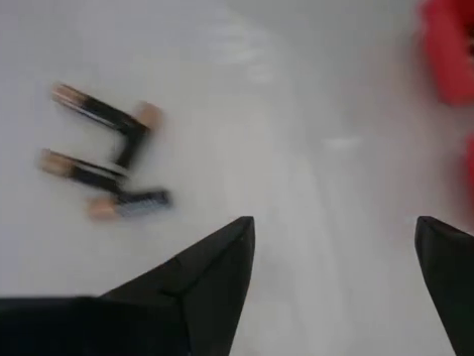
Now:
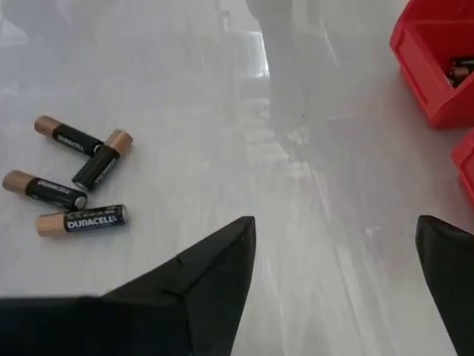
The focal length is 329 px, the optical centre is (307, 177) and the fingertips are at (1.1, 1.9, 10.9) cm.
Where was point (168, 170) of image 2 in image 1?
[201, 145]
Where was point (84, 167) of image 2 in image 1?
[118, 147]
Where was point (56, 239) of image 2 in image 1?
[106, 220]
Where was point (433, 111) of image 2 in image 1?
[452, 94]
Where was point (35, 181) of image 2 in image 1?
[75, 165]
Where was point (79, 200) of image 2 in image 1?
[122, 183]
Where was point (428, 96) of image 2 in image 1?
[450, 76]
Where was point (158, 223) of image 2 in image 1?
[200, 202]
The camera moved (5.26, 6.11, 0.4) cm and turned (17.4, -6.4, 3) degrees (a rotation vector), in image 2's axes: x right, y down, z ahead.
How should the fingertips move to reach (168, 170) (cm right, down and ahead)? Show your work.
Match in image 1: (201, 145)
Lens distortion: small
With the camera's turn undone = (201, 145) rotated by (-17.4, 6.4, -3) degrees = (240, 250)
Disparity in y = 250 − 170 = 80 px
Pixels from centre = 250 − 177 = 73 px
Depth = (focal length × move down − pixels from centre × move ahead) ÷ disparity = (329 × 6.11 − 73 × 0.4) ÷ 80 = (2010.19 − 29.2) ÷ 80 = 1980.99 ÷ 80 = 24.8 cm
Right of the camera = (x − centre x) × depth ÷ focal length = (168 − 307) × 24.8 ÷ 329 = -10.5 cm
Down from the camera = (y − centre y) × depth ÷ focal length = (170 − 177) × 24.8 ÷ 329 = -0.5 cm
Offset = (right, down, depth) − fingertips = (-10.5, -0.5, 24.8) − (1.1, 1.9, 10.9) = (-11.6, -2.4, 13.9) cm
Is that point where the fingertips would close? no
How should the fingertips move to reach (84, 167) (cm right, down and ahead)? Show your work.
Match in image 1: (118, 147)
Lens distortion: small
With the camera's turn undone = (118, 147) rotated by (-17.4, 6.4, -3) degrees = (162, 256)
Disparity in y = 256 − 167 = 89 px
Pixels from centre = 256 − 177 = 79 px
Depth = (focal length × move down − pixels from centre × move ahead) ÷ disparity = (329 × 6.11 − 79 × 0.4) ÷ 89 = (2010.19 − 31.6) ÷ 89 = 1978.59 ÷ 89 = 22.2 cm
Right of the camera ≈ -15.3 cm
Down from the camera ≈ -0.7 cm
Offset = (right, down, depth) − fingertips = (-15.3, -0.7, 22.2) − (1.1, 1.9, 10.9) = (-16.4, -2.6, 11.3) cm
Is that point where the fingertips would close? no
